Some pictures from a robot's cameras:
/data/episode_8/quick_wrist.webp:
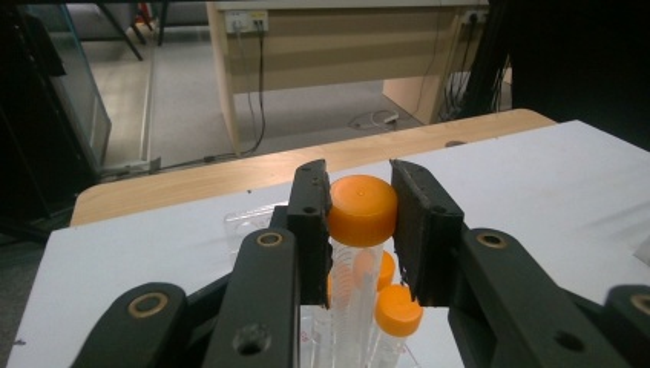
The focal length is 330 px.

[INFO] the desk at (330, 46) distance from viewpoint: 1.51m
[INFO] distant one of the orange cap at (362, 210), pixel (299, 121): pixel (299, 121)
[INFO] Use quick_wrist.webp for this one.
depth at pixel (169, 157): 1.66m
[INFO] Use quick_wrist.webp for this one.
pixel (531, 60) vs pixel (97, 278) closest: pixel (97, 278)
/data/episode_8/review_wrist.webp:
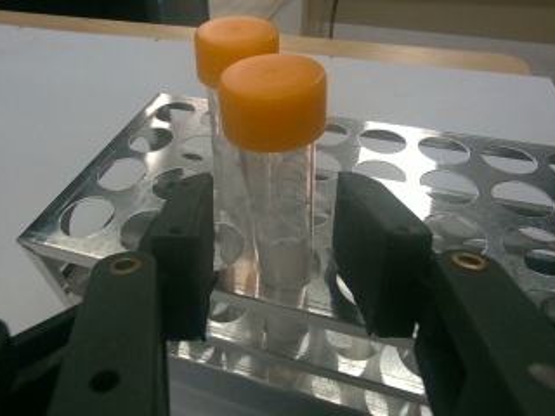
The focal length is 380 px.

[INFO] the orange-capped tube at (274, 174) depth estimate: 0.08m
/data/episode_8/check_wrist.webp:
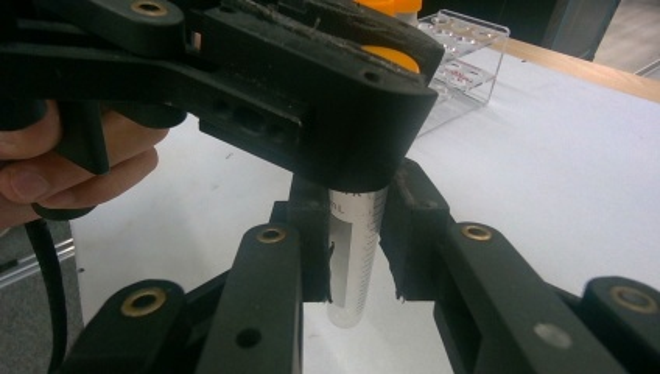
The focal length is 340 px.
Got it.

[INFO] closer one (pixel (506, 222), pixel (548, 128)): pixel (506, 222)
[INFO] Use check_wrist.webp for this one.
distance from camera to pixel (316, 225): 0.08m
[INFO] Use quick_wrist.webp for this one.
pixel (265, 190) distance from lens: 0.40m
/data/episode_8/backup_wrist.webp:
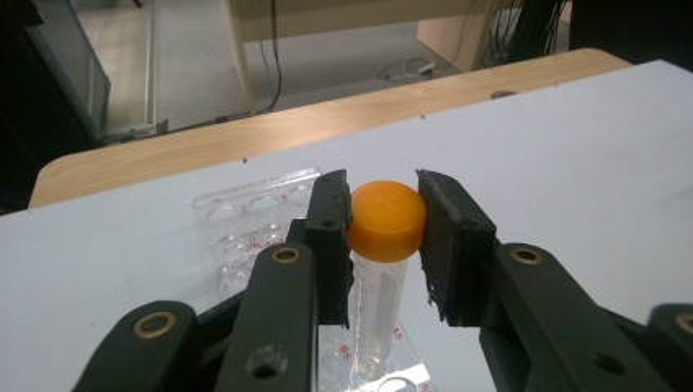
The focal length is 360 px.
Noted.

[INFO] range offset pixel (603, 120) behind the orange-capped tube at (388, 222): 0.30m
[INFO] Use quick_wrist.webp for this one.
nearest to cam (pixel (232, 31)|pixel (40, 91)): pixel (40, 91)
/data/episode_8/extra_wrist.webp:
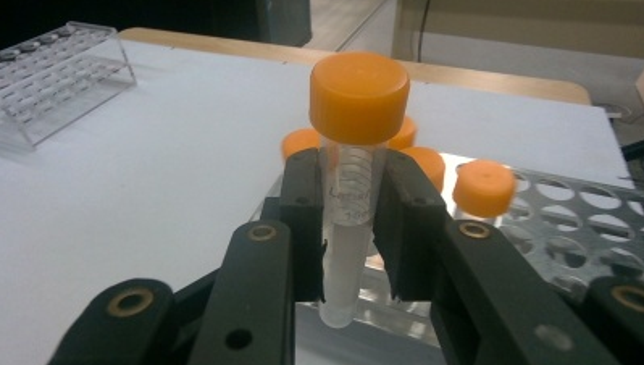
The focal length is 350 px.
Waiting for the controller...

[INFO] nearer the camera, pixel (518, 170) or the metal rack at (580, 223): the metal rack at (580, 223)
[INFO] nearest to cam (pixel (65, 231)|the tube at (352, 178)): the tube at (352, 178)
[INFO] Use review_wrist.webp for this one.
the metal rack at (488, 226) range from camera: 0.12m
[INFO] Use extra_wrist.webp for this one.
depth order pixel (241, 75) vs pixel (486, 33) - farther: pixel (486, 33)
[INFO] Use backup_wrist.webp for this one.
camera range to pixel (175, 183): 0.32m
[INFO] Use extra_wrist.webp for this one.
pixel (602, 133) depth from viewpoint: 0.36m
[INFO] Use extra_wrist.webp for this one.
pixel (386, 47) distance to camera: 2.20m
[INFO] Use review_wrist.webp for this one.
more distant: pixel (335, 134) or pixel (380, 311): pixel (335, 134)
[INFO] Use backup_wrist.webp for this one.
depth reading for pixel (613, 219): 0.29m
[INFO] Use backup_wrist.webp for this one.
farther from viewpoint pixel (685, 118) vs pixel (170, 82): pixel (170, 82)
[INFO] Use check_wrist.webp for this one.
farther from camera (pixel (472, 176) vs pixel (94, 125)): pixel (472, 176)
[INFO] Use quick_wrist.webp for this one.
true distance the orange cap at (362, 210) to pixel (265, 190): 0.32m
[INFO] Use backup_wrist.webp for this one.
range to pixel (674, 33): 0.96m
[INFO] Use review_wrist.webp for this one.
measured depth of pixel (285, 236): 0.09m
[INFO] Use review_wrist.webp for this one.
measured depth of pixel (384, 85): 0.35m
